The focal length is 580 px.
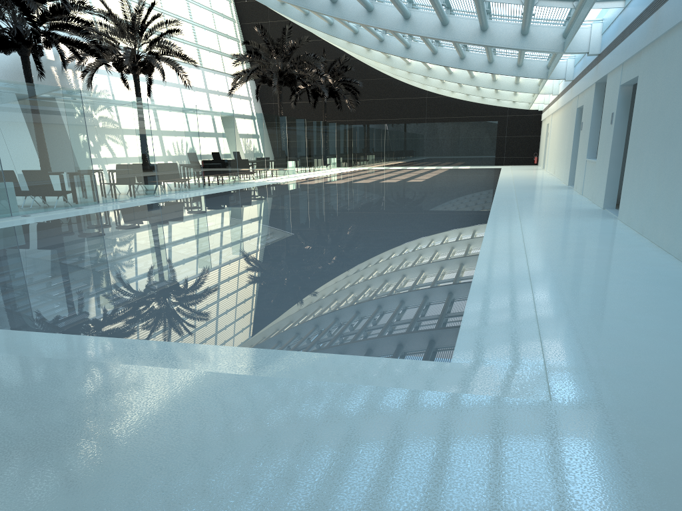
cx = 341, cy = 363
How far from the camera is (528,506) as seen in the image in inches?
83.3

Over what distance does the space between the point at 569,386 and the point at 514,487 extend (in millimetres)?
1145

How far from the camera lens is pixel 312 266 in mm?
6738

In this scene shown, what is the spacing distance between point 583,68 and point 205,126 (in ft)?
39.0

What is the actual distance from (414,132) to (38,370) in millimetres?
37352

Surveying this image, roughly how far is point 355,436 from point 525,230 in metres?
7.28

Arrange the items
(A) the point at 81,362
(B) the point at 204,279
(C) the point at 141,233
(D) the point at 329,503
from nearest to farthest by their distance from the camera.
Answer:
(D) the point at 329,503 < (A) the point at 81,362 < (B) the point at 204,279 < (C) the point at 141,233

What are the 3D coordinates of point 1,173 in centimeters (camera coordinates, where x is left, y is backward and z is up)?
(691, -1183, 386)

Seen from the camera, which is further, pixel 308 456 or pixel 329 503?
pixel 308 456

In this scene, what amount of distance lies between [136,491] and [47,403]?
1140 millimetres

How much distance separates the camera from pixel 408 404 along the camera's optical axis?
2968 millimetres

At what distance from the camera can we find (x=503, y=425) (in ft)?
8.97

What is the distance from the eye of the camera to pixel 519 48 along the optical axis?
14.0 metres

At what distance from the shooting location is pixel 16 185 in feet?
40.1

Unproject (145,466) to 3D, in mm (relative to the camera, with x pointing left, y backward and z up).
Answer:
(820, -2435, -431)

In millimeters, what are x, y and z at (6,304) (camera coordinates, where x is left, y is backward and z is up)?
(3036, -5278, 537)

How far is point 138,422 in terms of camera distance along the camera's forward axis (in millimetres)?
2832

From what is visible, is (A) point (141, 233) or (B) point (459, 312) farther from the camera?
(A) point (141, 233)

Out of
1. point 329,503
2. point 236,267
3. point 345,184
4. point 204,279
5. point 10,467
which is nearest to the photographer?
point 329,503

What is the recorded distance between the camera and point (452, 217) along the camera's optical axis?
11.1 metres

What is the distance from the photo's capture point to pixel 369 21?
14.6 metres

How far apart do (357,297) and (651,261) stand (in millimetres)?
3540

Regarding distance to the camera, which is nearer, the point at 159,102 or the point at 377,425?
the point at 377,425
